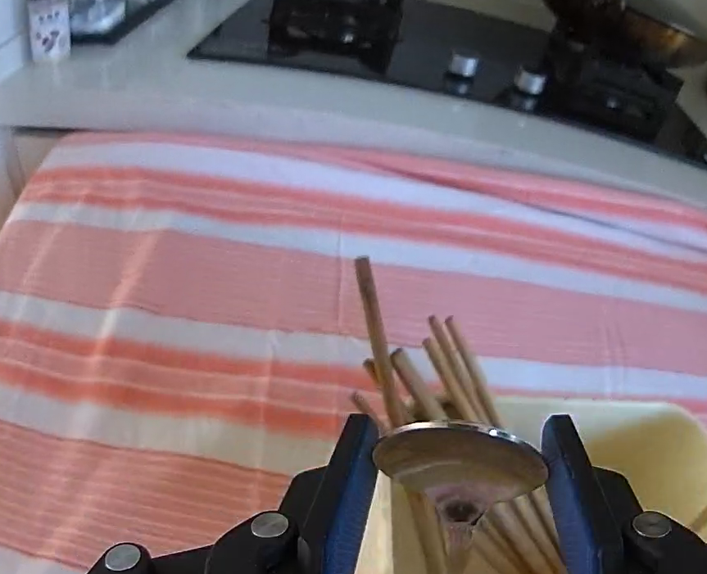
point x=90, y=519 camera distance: 24.7 centimetres
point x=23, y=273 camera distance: 36.6 centimetres
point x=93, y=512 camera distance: 25.1 centimetres
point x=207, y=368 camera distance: 33.0 centimetres
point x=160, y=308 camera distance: 35.8 centimetres
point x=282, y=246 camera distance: 41.6 centimetres
